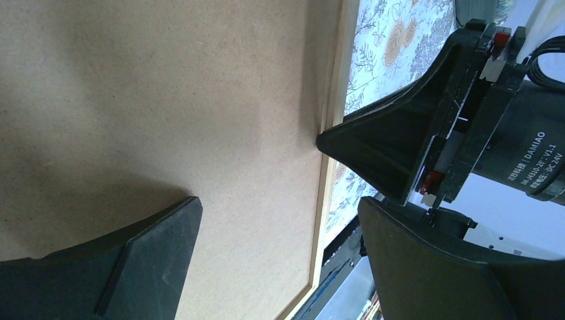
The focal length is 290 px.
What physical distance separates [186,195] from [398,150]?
12.6 centimetres

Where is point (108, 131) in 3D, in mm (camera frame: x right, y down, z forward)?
(-64, -12, 103)

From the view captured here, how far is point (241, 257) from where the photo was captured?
0.20 m

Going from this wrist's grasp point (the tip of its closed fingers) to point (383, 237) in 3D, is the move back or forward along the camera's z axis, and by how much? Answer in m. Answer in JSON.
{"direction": "back", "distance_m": 0.037}

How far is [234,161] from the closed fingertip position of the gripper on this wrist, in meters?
0.03

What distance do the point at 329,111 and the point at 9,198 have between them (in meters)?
0.18

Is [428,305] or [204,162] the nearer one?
[428,305]

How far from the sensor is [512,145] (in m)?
0.14

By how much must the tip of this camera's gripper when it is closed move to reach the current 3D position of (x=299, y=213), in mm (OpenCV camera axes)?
(16, 25, 100)

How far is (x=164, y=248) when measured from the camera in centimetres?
10.3

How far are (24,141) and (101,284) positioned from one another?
0.05 meters

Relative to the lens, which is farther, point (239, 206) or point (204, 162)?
point (239, 206)

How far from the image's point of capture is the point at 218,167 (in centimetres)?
15.3

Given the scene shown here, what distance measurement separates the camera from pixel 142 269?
8.7cm

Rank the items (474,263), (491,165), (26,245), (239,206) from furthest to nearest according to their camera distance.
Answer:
(239,206) > (491,165) > (26,245) > (474,263)

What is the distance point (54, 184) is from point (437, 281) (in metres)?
0.12

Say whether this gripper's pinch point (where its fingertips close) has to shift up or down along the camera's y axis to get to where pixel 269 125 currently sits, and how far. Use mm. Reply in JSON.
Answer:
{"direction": "up", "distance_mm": 41}

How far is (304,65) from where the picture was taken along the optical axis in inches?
6.91

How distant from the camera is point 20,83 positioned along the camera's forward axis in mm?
81

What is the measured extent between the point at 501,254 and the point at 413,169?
0.315 feet

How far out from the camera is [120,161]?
11.1cm

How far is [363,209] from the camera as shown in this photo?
0.14 m

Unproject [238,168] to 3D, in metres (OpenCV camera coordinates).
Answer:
(-0.026, 0.003, 0.166)

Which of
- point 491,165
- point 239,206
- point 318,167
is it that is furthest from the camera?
point 318,167

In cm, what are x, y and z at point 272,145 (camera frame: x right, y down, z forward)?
(-0.7, -1.1, 18.2)

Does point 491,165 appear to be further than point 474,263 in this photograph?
Yes

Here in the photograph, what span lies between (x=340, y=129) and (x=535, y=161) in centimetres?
10.6
